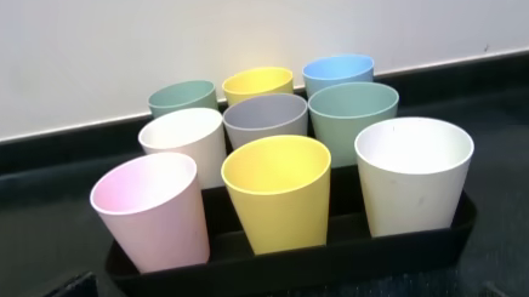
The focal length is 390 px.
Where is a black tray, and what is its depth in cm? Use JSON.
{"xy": [239, 274], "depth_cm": 27.7}
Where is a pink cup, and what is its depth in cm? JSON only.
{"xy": [144, 195], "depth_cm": 31.8}
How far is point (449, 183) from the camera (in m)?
0.253
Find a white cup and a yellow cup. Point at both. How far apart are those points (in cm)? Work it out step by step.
White cup: at (414, 149), depth ≈ 30.0 cm
Yellow cup: at (277, 167), depth ≈ 31.7 cm
Offset across the image ≈ 10.5 cm
Depth offset = 31.7 - 30.0 = 1.7 cm
Distance = √(offset across the image² + depth offset²) = √(10.5² + 1.7²) = 10.6 cm
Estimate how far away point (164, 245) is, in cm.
27.5
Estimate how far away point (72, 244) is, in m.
0.387
